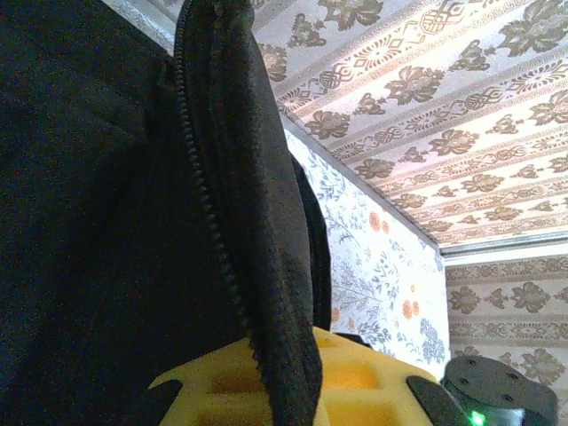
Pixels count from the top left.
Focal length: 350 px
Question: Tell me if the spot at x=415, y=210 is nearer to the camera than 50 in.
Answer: yes

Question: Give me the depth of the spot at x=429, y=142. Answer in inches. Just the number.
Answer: 21.2

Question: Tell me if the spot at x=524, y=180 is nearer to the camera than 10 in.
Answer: no

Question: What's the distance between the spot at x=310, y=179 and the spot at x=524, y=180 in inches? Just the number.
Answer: 15.5

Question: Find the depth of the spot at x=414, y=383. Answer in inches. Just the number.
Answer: 2.4

